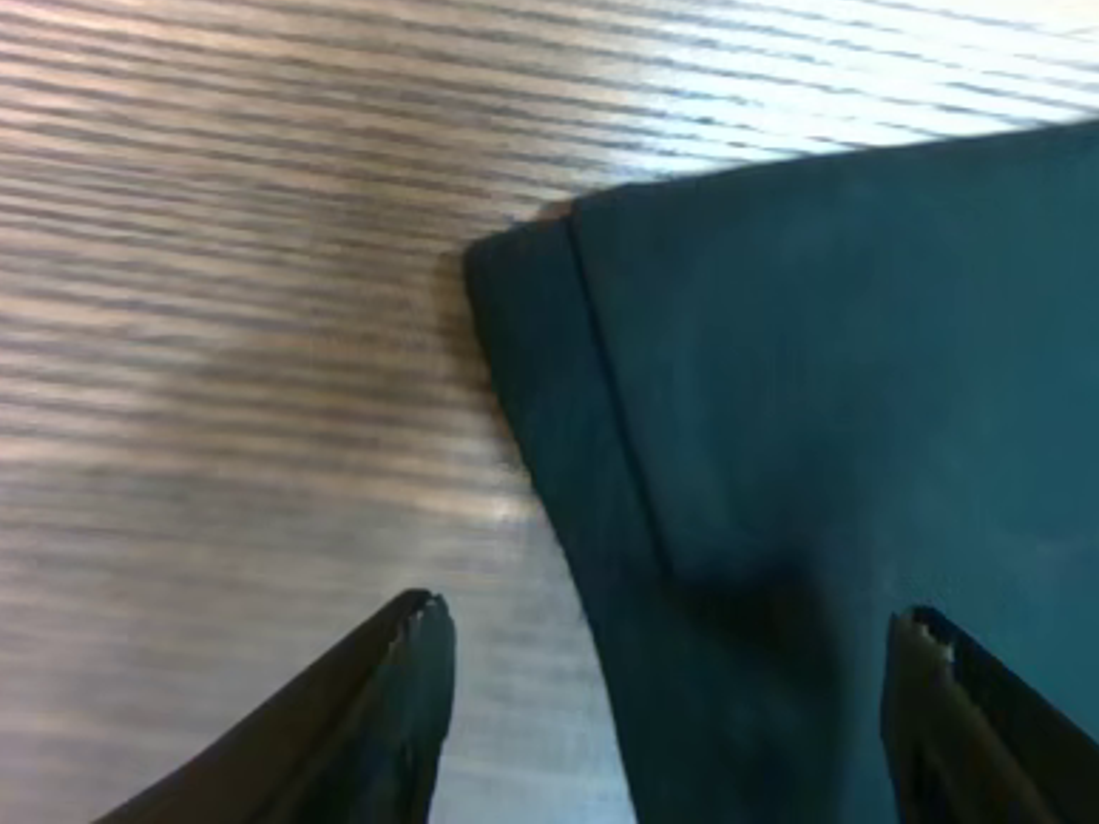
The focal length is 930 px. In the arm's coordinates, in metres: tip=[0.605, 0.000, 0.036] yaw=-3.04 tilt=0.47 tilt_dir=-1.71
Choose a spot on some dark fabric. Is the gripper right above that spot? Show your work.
Dark fabric: pixel (1054, 382)
Going straight down, the gripper lands at: (638, 552)
Offset right in the picture ≈ 0.062 m
Offset up in the picture ≈ 0.025 m
Picture right, in the arm's axes = (cos(yaw), sin(yaw)) = (cos(-3.04), sin(-3.04)) = (-0.995, -0.101)
Picture up, in the arm's axes = (-sin(yaw), cos(yaw)) = (0.101, -0.995)
Move = offset right × picture right + offset up × picture up = 0.062 × (-0.995, -0.101) + 0.025 × (0.101, -0.995) = (-0.059, -0.031) m
Goal = tip + move = (0.605, 0.000) + (-0.059, -0.031) = (0.546, -0.031) m
Length of the move = √((-0.059)² + (-0.031)²) = 0.067 m
Lined up (within 0.02 m)? 0.067 ≥ 0.02, so no
